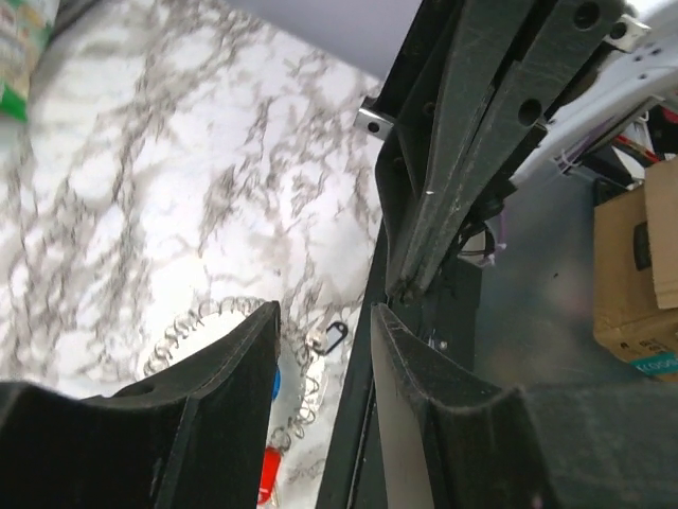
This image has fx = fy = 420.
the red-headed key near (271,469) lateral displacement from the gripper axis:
left: 59 mm
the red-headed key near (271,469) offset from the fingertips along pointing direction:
16 mm
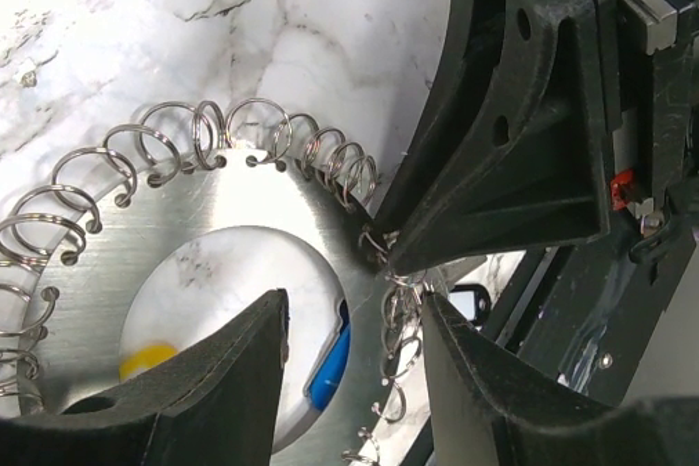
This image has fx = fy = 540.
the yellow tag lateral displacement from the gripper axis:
left: 71 mm
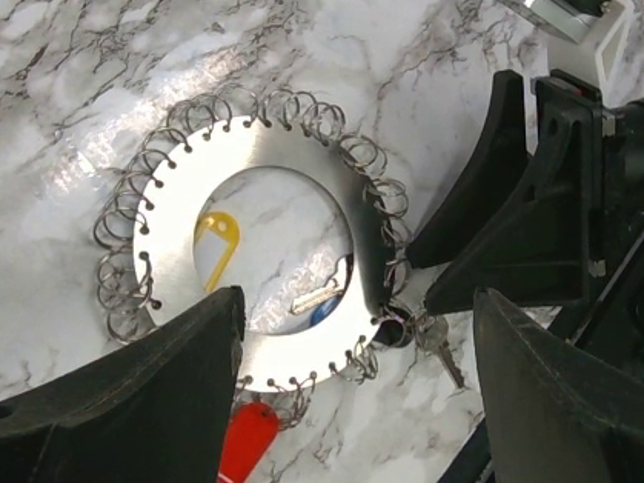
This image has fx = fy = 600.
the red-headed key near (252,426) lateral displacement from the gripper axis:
left: 54 mm
